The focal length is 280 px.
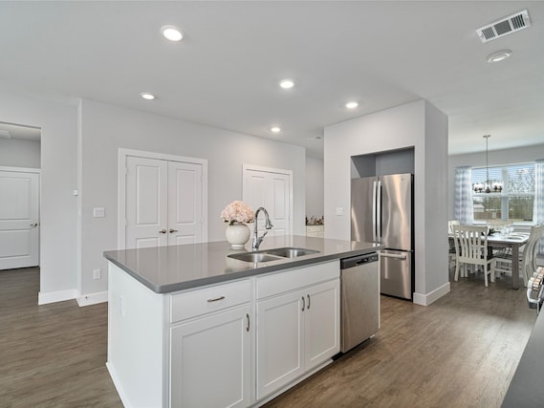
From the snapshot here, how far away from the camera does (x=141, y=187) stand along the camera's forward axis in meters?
4.08

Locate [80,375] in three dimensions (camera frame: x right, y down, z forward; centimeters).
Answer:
(-147, 131, 210)

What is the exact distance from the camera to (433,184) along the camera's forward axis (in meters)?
3.98

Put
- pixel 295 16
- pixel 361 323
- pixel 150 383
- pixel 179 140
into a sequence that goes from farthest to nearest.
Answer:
1. pixel 179 140
2. pixel 361 323
3. pixel 295 16
4. pixel 150 383

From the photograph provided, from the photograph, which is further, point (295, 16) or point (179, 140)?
point (179, 140)

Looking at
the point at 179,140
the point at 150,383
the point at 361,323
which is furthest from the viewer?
the point at 179,140

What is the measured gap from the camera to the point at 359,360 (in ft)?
7.74

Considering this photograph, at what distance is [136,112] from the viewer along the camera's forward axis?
13.4 feet

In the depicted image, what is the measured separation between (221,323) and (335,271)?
1.06m

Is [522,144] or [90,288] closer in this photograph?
[90,288]

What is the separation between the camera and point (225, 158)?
16.8ft

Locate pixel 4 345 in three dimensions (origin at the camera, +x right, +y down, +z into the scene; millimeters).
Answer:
(-2488, 1314, 2517)

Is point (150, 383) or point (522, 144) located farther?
point (522, 144)

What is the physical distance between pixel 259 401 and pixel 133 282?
3.52 ft

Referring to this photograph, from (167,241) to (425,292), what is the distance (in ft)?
12.2

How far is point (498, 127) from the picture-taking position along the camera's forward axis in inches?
207

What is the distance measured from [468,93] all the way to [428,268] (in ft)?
7.45

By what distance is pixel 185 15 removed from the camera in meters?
2.06

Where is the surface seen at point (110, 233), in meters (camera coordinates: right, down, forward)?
(-2.24, 0.41, 3.80)

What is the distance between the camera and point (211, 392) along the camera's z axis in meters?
1.48

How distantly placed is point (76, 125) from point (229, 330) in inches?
155

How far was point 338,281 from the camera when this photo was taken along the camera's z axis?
2.29 metres

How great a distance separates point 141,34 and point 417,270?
407 centimetres
